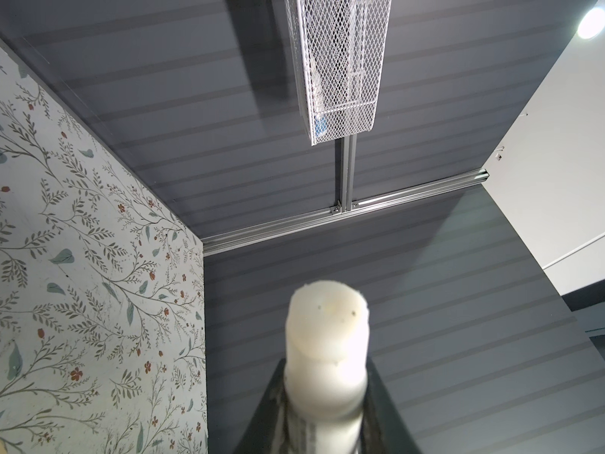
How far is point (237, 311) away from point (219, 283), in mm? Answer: 100 mm.
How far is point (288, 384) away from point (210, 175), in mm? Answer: 595 mm.
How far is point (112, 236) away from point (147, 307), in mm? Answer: 129 mm.
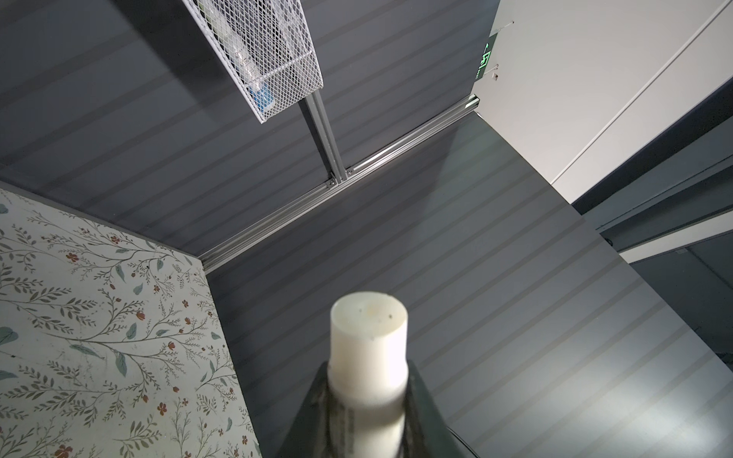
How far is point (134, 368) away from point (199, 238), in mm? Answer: 347 mm.
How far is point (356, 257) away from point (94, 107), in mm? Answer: 547 mm.
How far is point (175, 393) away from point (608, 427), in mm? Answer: 821 mm.
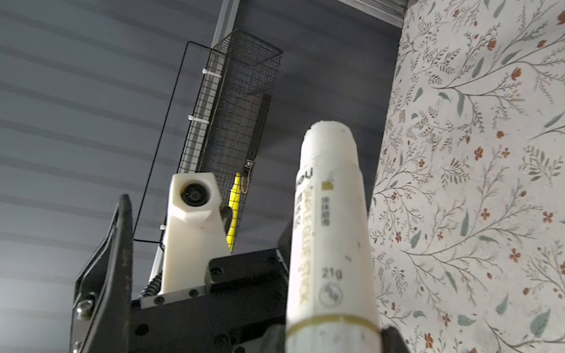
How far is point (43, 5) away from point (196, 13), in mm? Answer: 249 mm.
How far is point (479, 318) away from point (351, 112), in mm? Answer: 495 mm.
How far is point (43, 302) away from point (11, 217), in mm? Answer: 145 mm.
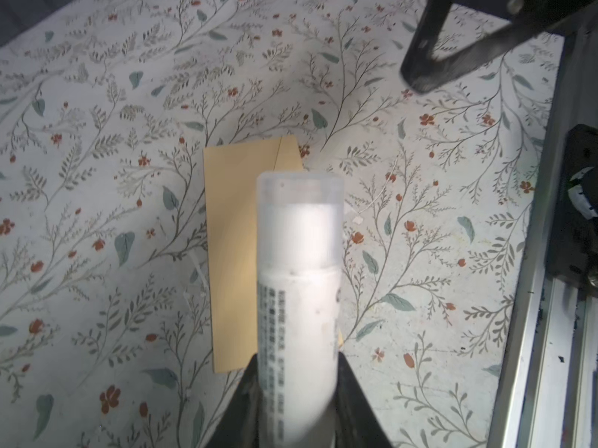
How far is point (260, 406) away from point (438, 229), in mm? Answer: 250 mm.
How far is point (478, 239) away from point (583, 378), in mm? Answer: 128 mm.
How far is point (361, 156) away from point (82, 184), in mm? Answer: 312 mm.
